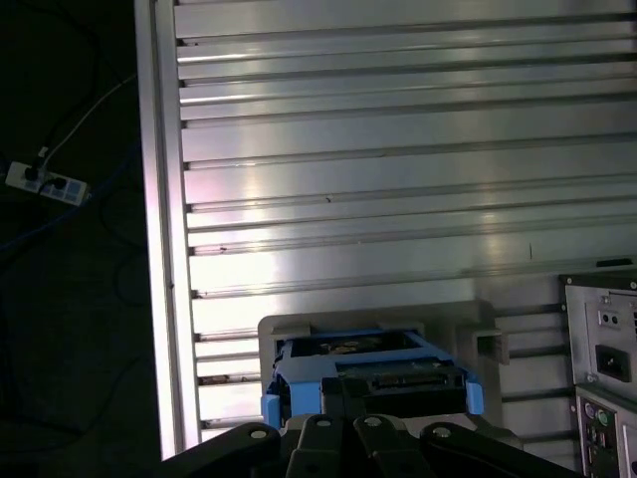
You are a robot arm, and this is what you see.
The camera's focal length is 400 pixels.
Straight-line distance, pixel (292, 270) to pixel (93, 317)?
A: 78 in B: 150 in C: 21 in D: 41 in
D: 41 in
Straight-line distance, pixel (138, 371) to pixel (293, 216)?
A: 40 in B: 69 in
A: 40 in
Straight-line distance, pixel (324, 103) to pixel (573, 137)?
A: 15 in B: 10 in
B: 10 in
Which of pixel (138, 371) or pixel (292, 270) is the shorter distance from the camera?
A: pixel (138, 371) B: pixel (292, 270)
B: pixel (292, 270)
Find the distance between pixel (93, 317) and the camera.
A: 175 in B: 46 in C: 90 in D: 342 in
B: 46 in
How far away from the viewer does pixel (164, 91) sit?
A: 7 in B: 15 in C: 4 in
B: 15 in
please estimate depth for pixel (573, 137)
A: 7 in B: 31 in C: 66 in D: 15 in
D: 15 in
